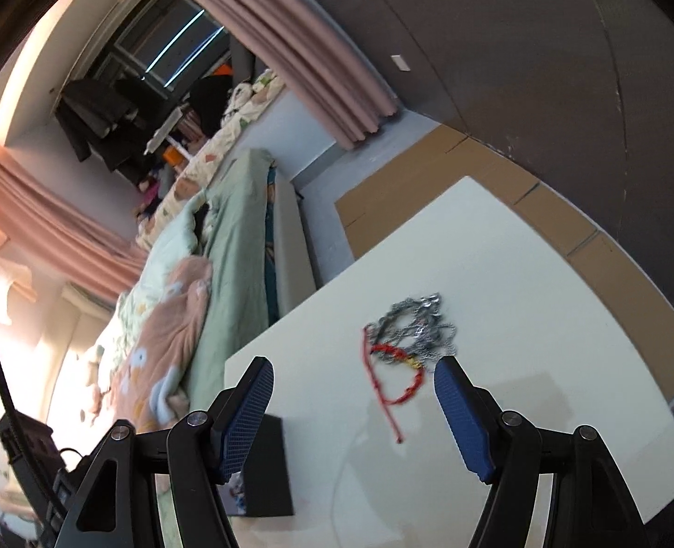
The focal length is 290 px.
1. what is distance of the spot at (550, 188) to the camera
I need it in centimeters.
64.9 cm, roughly.
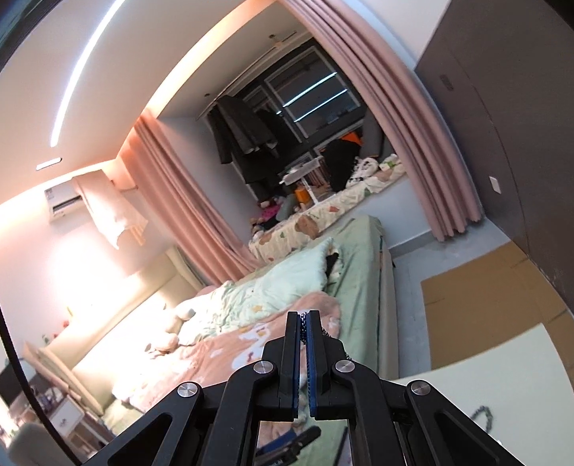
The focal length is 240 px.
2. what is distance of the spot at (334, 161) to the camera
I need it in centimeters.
199.6 cm, roughly.
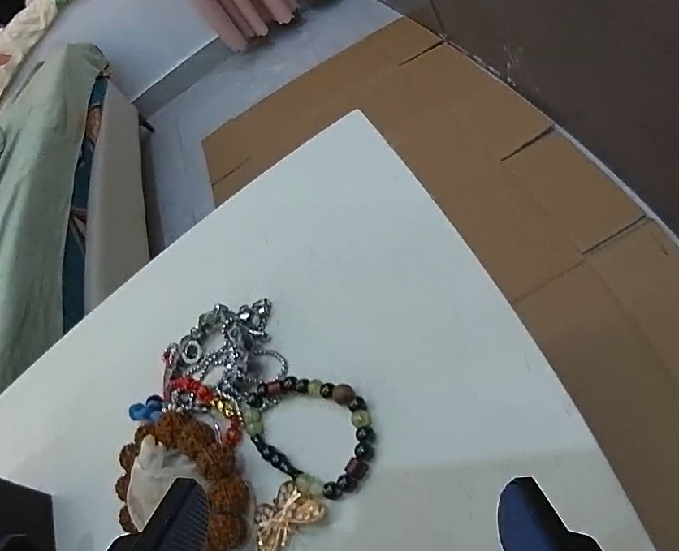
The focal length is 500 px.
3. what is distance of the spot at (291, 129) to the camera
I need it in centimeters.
118.7 cm, roughly.
